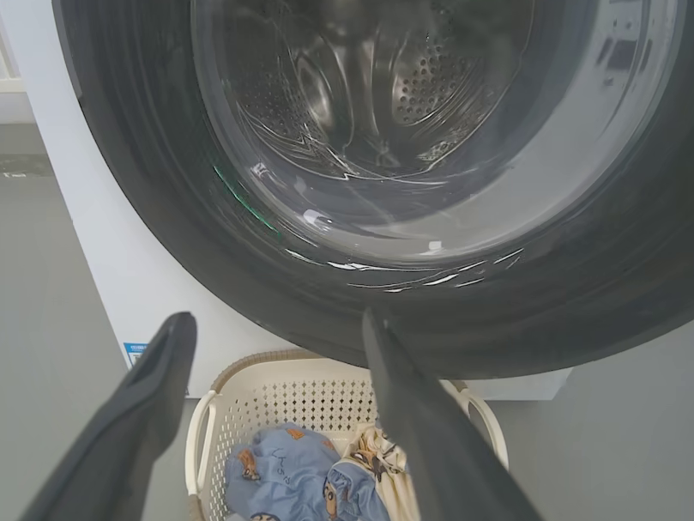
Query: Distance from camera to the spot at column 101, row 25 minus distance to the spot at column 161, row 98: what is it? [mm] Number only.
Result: -44
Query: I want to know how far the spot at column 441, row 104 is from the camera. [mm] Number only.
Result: 412
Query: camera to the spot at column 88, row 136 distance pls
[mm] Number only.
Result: 336
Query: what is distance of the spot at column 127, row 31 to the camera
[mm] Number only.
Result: 274
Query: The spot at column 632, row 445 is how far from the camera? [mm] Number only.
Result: 606
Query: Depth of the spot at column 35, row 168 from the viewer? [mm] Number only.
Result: 1041
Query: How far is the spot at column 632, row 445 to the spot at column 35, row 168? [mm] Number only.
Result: 1383
